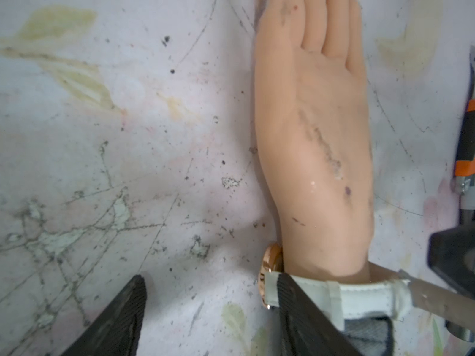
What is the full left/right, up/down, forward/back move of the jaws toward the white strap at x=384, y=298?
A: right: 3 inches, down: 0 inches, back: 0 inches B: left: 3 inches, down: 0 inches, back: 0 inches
A
